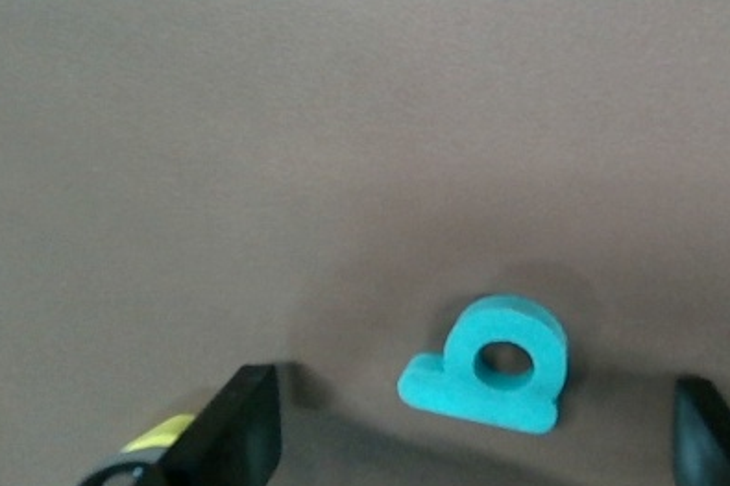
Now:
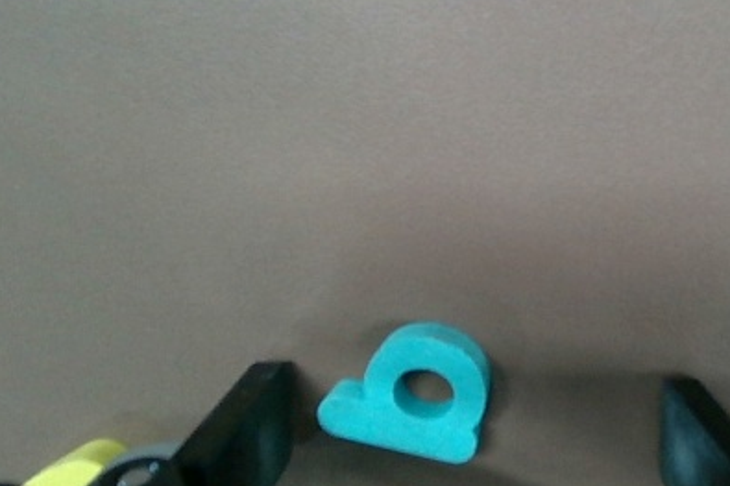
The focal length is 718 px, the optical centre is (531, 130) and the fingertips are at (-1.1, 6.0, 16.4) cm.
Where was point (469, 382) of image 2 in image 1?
[548, 353]
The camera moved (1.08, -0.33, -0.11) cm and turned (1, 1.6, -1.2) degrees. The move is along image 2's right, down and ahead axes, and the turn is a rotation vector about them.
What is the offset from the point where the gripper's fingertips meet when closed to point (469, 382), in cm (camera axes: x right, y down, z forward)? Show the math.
In image 1: (548, 353)
Lens distortion: small
With the camera's turn undone = (548, 353) rotated by (-1, -1.6, 1.2) degrees = (523, 367)
Shift in x = 523 − 469 = 54 px
Pixels from centre = 523 − 531 = -8 px
Depth = (focal length × move right − pixels from centre × move ahead) ÷ shift = (718 × 1.08 − (-8) × (-0.11)) ÷ 54 = (775.44 − 0.88) ÷ 54 = 774.56 ÷ 54 = 14.3 cm
Right of the camera = (x − centre x) × depth ÷ focal length = (469 − 531) × 14.3 ÷ 718 = -1.2 cm
Down from the camera = (y − centre y) × depth ÷ focal length = (382 − 130) × 14.3 ÷ 718 = 5.0 cm
Offset = (right, down, depth) − fingertips = (-1.2, 5.0, 14.3) − (-1.1, 6.0, 16.4) = (-0.1, -1.0, -2.1) cm
Would the fingertips close on that exact spot? maybe
